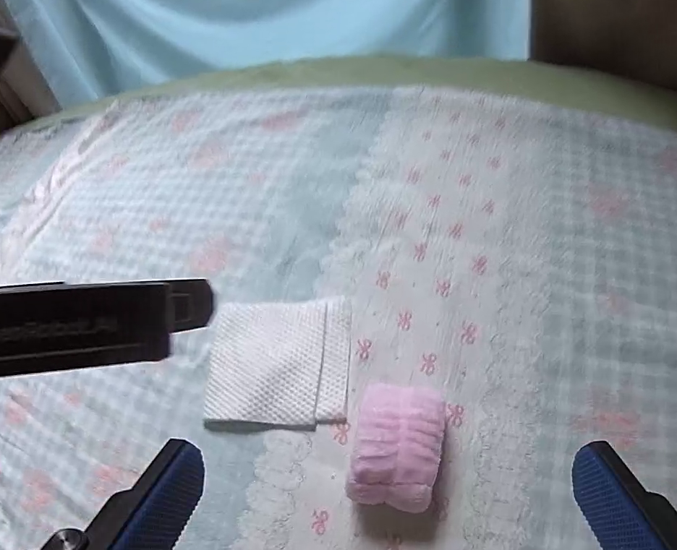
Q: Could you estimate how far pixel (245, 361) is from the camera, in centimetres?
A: 32.0 cm
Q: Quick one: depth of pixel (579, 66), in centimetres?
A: 50.7 cm
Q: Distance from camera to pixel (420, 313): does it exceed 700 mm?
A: nope
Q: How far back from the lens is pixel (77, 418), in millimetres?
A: 330 mm
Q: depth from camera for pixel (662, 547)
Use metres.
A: 0.055 m
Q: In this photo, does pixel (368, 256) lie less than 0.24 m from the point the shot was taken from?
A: nope
